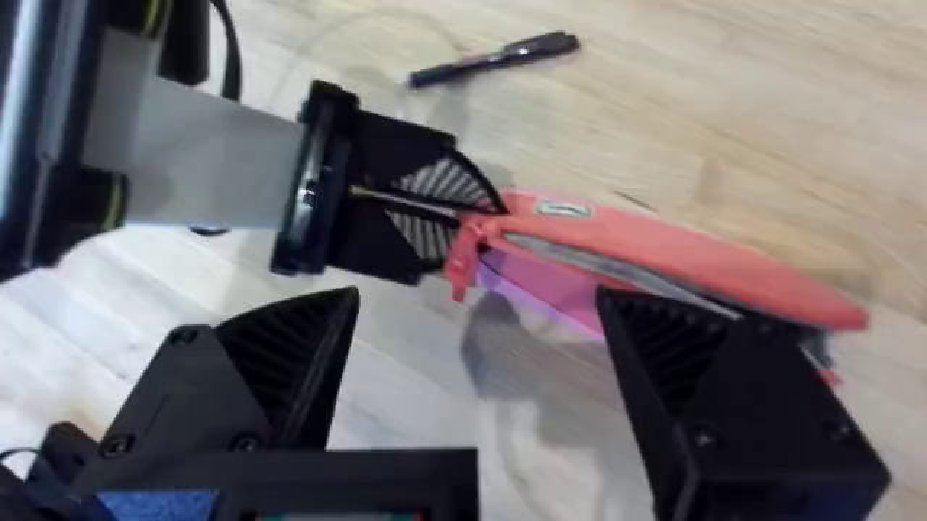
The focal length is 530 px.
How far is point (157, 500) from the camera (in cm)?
10.0
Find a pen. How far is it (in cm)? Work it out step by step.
Location: (552, 44)
Edges: (408, 80), (577, 38)
Size in pixels = √((577 − 408)² + (80 − 38)²) = 174 px
Actual size ≈ 12.8 cm
Depth = focal length × actual size / size in pixels = 530 × 12.8 / 174 = 39.0 cm
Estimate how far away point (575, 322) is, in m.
0.350
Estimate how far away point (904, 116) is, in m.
0.330
